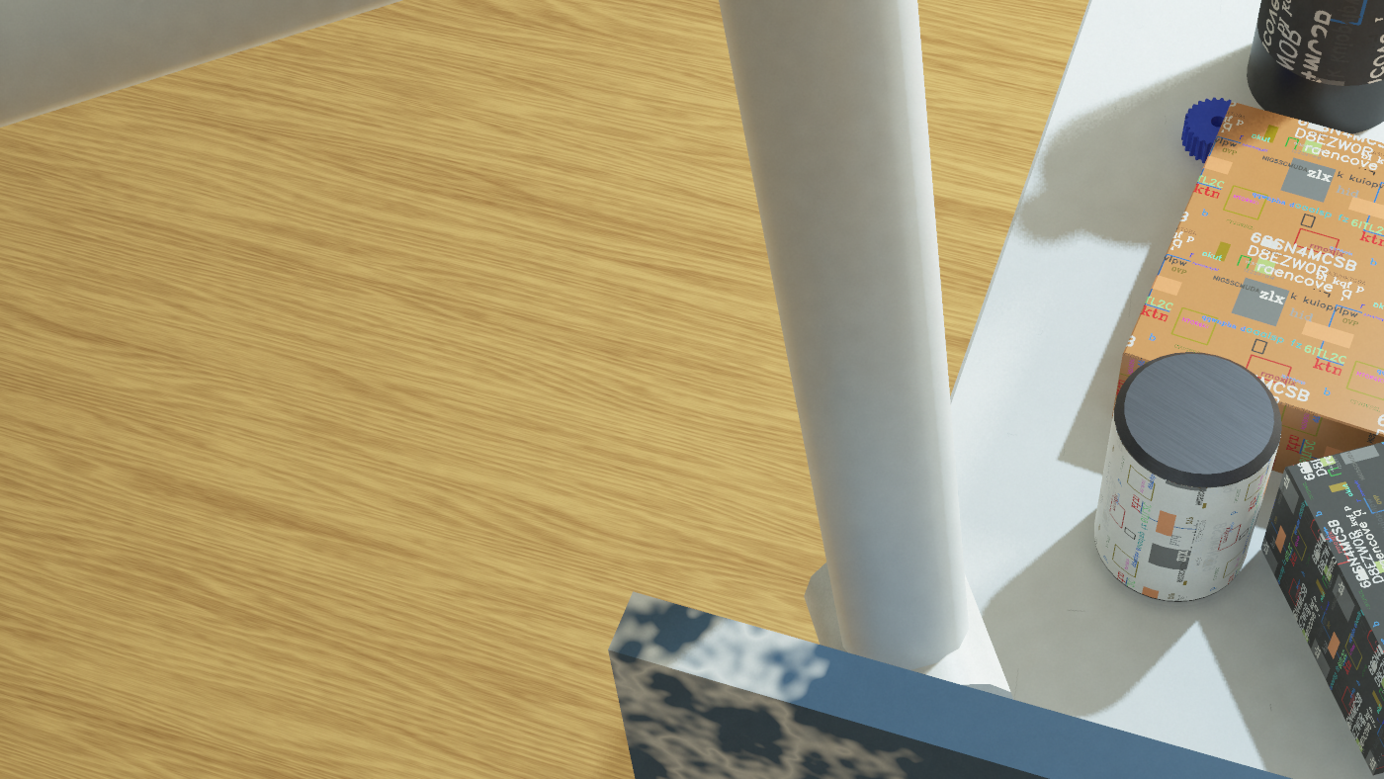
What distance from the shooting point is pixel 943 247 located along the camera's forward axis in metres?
1.97

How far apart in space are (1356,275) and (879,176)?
1.947 feet

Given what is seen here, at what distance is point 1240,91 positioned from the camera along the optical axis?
46.66 inches

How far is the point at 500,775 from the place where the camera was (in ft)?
5.51

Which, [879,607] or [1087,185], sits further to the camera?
[1087,185]

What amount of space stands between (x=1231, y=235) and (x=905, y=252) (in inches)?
21.90

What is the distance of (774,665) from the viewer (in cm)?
58.1

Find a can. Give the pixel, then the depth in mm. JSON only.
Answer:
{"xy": [1185, 475], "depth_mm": 909}

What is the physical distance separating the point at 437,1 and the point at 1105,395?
1.31m

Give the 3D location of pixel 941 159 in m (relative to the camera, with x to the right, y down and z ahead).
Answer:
(0.246, -0.227, 2.033)

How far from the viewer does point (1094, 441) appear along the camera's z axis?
105.2 cm

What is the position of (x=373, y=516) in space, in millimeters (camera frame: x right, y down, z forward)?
(-284, 113, 1833)

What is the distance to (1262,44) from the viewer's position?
115.1 cm

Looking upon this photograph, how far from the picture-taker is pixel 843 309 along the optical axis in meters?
0.56

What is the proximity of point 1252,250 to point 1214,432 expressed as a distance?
0.16 m

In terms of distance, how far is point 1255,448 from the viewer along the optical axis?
91.3 centimetres

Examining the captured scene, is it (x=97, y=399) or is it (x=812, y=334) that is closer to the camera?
(x=812, y=334)

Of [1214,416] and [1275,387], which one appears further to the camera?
[1275,387]
